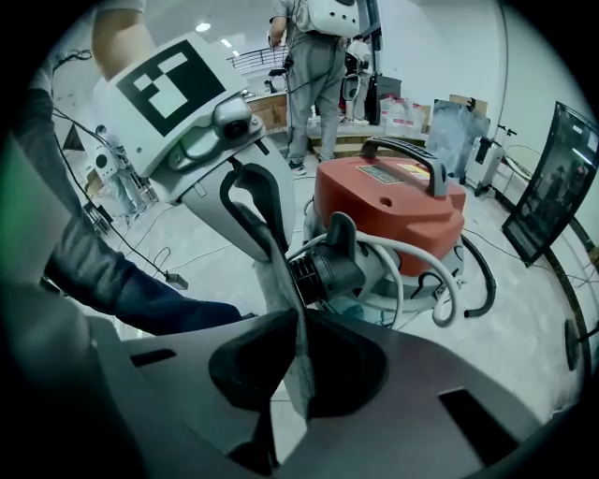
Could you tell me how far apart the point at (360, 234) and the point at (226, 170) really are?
~12.9 centimeters.

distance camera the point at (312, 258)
~14.1 centimeters.

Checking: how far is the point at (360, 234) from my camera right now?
~12.5 centimeters.

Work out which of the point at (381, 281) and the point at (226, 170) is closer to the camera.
The point at (226, 170).

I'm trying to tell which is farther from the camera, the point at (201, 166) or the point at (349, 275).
The point at (349, 275).

